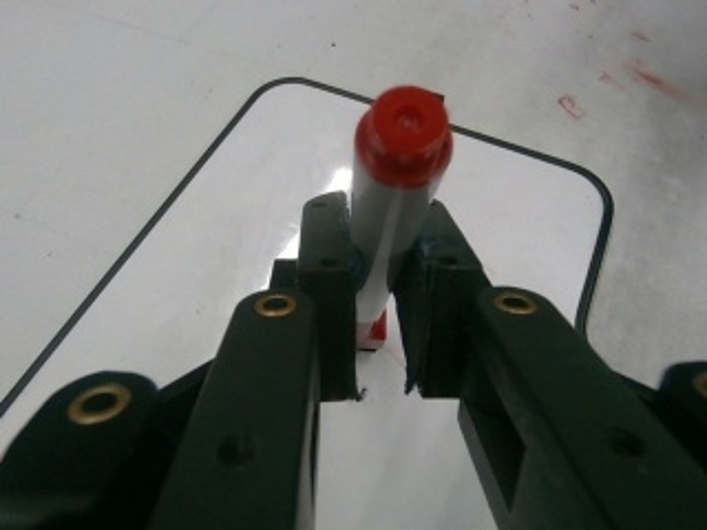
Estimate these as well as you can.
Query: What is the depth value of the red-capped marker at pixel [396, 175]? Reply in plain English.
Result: From the lens, the red-capped marker at pixel [396, 175] is about 7.0 cm away.
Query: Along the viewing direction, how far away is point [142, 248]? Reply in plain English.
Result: The picture puts point [142, 248] at a depth of 18.1 cm.
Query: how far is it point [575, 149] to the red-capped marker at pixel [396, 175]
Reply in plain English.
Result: Taking depth into account, point [575, 149] and the red-capped marker at pixel [396, 175] are 16.6 cm apart.
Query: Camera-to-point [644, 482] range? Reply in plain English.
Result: Point [644, 482] lies at roughly 4.6 cm from the camera.
